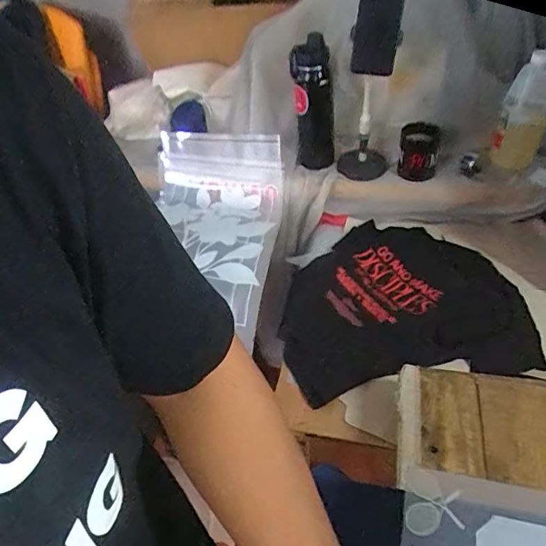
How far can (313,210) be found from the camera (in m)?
1.075

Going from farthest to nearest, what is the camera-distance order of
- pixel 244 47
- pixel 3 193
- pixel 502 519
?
pixel 244 47 → pixel 502 519 → pixel 3 193

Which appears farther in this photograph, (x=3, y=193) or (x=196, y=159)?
(x=196, y=159)

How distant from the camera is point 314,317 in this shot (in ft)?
3.298

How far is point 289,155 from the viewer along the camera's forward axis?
3.577ft

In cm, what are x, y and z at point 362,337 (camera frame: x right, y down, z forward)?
(16.8, 12.1, 90.8)

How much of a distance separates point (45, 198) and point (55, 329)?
0.057 metres

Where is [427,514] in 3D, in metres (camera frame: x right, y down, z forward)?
(0.137, 0.214, 0.428)

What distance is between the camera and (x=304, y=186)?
109.2 centimetres

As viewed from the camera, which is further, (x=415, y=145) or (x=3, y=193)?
(x=415, y=145)

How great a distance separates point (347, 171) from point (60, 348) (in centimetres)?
101.5

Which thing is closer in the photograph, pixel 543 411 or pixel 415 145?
pixel 543 411

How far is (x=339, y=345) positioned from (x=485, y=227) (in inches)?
17.48

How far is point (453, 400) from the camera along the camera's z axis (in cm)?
67.4

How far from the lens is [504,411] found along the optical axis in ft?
2.141

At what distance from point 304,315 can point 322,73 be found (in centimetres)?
49.8

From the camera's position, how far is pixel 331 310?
3.194 ft

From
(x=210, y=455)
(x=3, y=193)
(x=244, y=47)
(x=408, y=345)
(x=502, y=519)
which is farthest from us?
(x=244, y=47)

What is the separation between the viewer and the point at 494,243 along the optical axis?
3.539ft

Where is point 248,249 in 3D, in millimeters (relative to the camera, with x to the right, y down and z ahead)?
(-51, -49, 1005)

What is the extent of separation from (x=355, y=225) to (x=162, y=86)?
24.67 inches

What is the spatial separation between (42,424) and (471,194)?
98.6 centimetres

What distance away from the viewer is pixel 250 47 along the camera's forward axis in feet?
3.826
